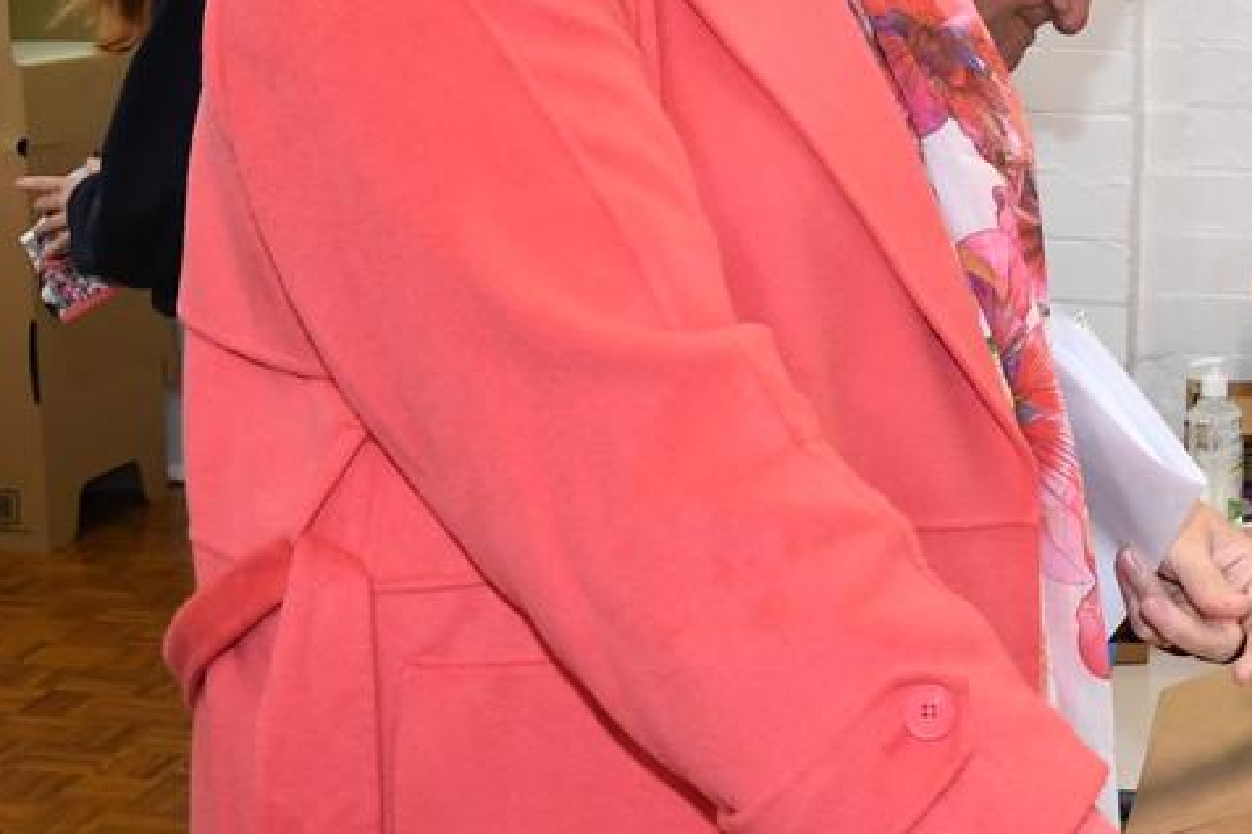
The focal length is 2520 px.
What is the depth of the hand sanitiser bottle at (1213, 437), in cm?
277.9
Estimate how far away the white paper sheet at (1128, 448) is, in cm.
146.7
